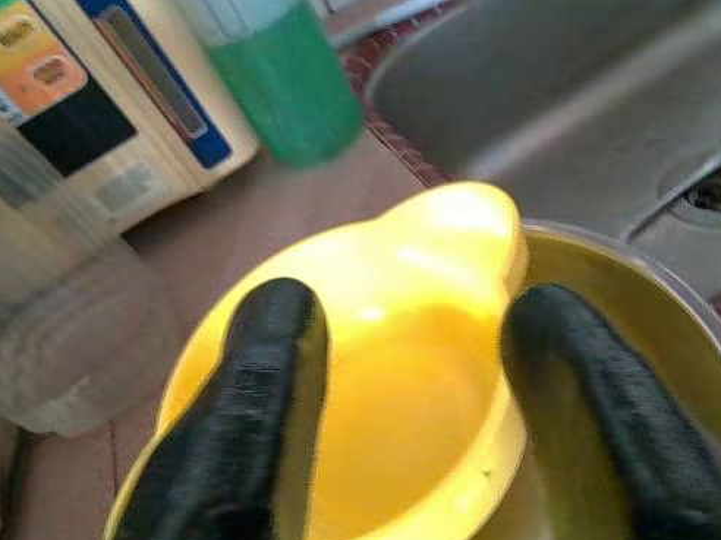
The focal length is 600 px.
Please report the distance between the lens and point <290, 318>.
9.0 cm
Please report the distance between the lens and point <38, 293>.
23.9 cm
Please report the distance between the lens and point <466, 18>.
42.4 cm
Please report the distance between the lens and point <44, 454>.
26.7 cm
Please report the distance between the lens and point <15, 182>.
23.6 cm
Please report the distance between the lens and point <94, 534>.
22.9 cm
